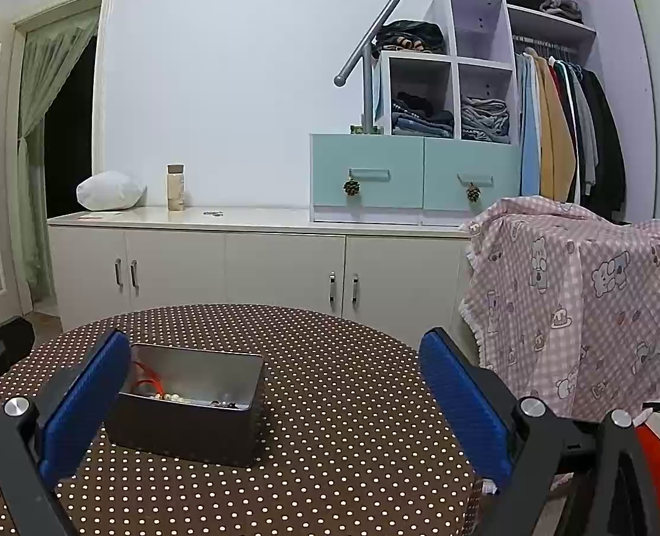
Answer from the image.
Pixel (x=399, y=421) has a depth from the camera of 13.8 in.
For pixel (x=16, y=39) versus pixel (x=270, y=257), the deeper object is pixel (x=16, y=39).
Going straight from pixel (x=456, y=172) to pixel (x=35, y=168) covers 100.5 in.
